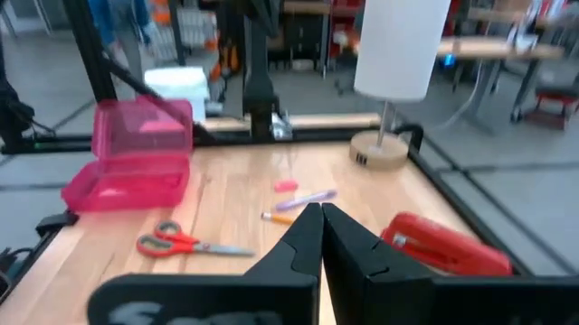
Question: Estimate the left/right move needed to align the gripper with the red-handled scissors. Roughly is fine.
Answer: 214 mm to the left

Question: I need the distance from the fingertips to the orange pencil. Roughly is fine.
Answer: about 433 mm

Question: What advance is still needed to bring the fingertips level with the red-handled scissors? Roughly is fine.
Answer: about 298 mm

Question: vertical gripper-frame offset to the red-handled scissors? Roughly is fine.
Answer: 231 mm down

